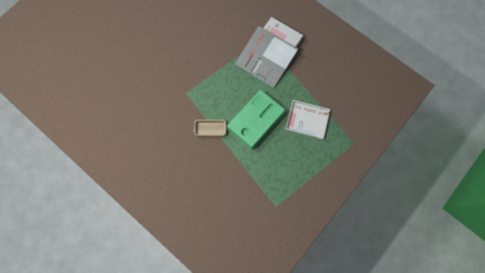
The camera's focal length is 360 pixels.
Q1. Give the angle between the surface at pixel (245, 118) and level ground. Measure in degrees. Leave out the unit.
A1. 0

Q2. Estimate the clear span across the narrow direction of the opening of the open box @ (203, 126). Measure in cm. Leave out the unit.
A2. 4

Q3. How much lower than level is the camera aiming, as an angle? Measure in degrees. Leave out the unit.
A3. 75

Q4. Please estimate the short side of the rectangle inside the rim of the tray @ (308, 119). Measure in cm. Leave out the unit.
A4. 9

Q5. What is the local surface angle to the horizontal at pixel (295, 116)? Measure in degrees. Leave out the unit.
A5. 1

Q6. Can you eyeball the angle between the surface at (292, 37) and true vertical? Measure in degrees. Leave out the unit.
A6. 90

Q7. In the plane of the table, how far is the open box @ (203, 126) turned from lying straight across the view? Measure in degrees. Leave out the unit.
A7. 0

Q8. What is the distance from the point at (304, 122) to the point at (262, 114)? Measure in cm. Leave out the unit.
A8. 12

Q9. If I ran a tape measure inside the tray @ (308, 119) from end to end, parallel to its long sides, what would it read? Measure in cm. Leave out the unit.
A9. 10

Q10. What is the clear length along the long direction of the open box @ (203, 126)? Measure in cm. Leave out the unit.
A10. 8

